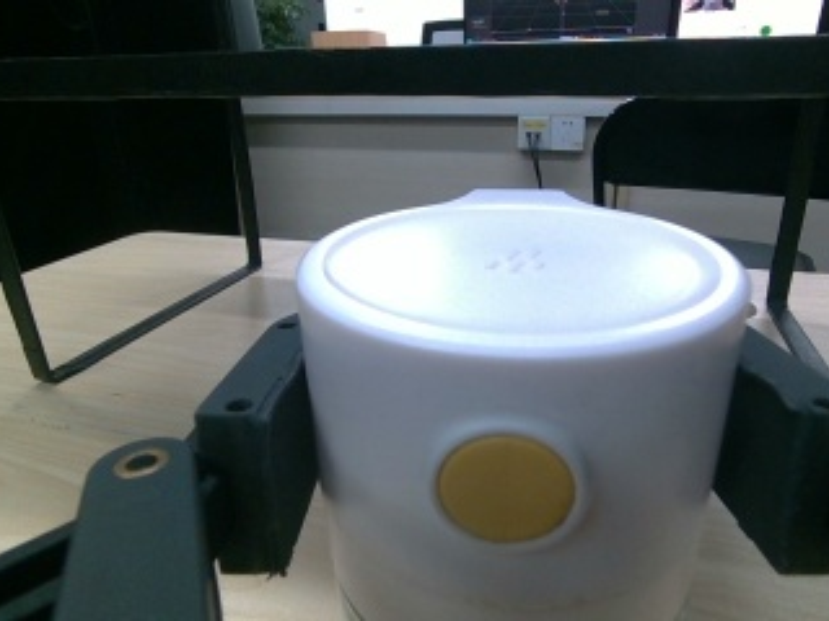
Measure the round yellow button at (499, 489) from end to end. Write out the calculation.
Physical size ≈ 1.6 cm
Opposite edges: (436, 489), (573, 489)
Size in pixels = 573 - 436 = 137 px
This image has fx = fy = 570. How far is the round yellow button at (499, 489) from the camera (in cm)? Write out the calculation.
Depth = focal length * physical size / size in pixels = 570 * 1.6 / 137 = 6.7 cm
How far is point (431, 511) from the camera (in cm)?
7.0
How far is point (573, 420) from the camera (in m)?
0.063
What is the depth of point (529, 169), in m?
1.400
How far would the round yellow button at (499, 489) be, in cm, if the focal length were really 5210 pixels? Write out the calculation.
Depth = focal length * physical size / size in pixels = 5210 * 1.6 / 137 = 60.8 cm
